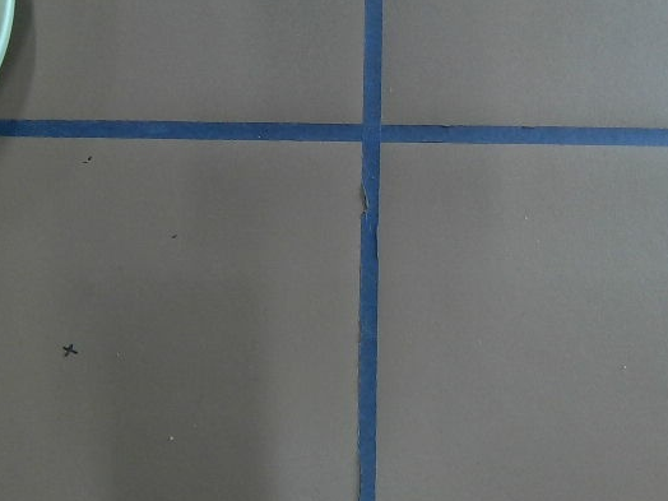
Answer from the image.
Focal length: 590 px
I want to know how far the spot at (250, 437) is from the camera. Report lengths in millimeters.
about 332 millimeters
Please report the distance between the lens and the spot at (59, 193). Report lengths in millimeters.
about 331 millimeters
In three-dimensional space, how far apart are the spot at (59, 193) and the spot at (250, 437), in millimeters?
about 176 millimeters
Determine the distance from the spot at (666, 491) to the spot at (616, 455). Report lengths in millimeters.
about 35 millimeters
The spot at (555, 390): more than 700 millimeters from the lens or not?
no
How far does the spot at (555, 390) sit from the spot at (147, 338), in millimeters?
about 232 millimeters
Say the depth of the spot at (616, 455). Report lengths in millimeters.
about 338 millimeters
